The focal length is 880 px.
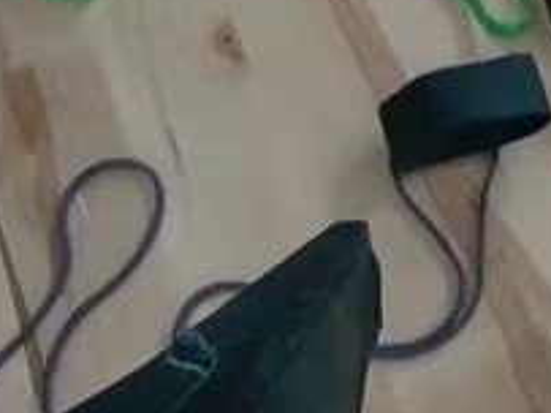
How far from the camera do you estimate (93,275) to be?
0.880ft

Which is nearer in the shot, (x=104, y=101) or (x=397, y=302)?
(x=397, y=302)

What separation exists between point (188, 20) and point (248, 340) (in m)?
0.238

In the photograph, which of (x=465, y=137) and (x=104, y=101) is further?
(x=104, y=101)

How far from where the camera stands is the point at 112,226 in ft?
0.899

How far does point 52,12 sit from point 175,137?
0.222ft

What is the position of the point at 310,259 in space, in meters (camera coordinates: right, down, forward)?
(0.004, 0.005, 0.095)

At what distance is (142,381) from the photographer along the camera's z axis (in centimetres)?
7.1

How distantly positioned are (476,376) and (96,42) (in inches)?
6.46

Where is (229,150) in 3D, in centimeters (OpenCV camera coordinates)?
(-1.3, -1.7, 27.8)

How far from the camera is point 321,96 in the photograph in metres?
0.281

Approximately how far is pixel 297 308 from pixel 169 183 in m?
0.198

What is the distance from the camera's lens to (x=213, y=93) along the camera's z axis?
0.943 feet

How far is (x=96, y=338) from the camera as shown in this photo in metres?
0.260

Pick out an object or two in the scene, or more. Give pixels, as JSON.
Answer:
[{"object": "black band", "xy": [465, 112]}]

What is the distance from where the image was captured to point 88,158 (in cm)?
28.5

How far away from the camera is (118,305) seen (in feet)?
0.864
